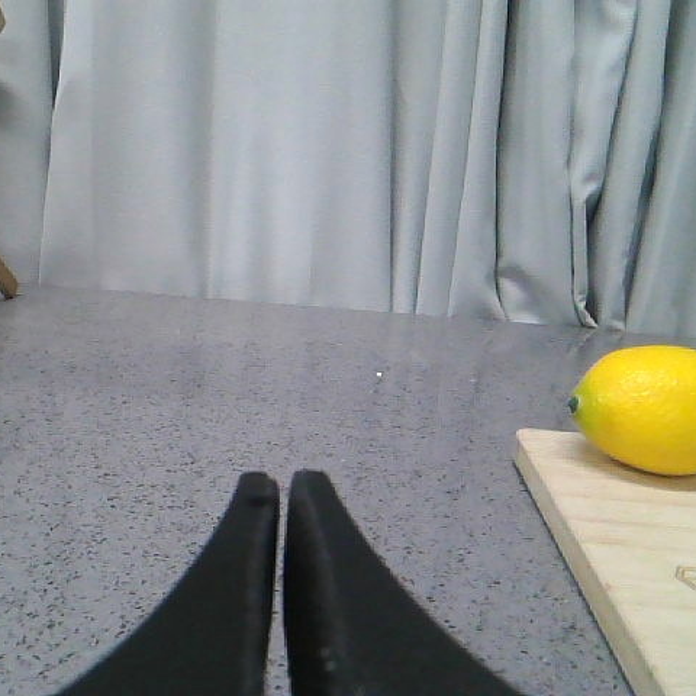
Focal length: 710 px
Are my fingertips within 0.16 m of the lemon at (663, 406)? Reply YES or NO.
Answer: NO.
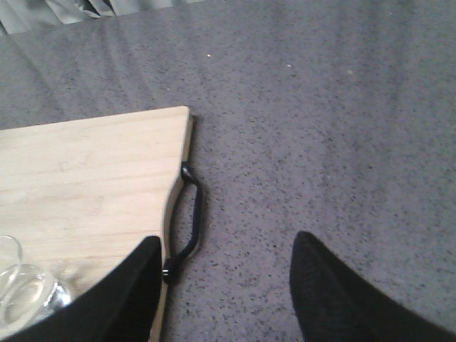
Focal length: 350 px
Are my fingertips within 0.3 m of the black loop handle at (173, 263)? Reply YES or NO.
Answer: YES.
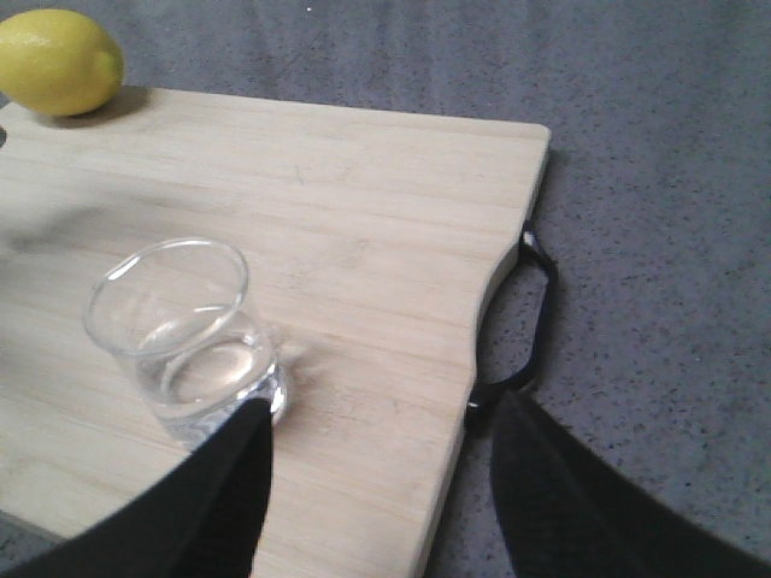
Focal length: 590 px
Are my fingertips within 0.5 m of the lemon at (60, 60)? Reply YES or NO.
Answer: YES.
